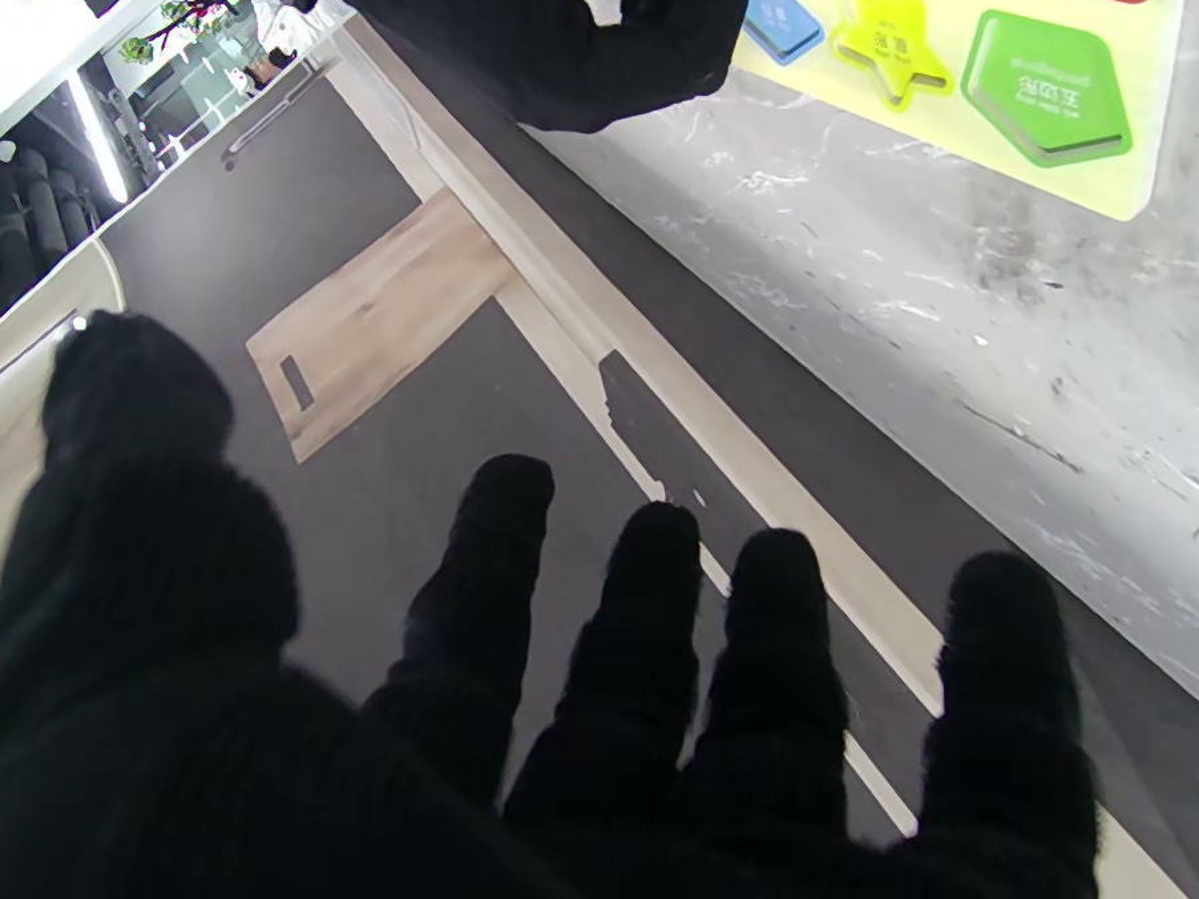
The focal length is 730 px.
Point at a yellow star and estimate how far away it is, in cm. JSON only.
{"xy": [891, 51], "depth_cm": 23.0}
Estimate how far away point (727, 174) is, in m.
0.43
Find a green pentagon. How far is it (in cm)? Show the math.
Location: (1048, 85)
Edges: (964, 74), (1126, 114)
Apparent size = sqrt((1126 - 964)^2 + (114 - 74)^2) = 167 px
Physical size ≈ 4.5 cm
Distance = focal length * physical size / apparent size = 730 * 4.5 / 167 = 19.7 cm
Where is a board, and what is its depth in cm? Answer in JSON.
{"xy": [1117, 188], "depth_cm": 19.5}
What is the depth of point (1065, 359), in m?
0.28
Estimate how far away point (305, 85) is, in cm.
105.9
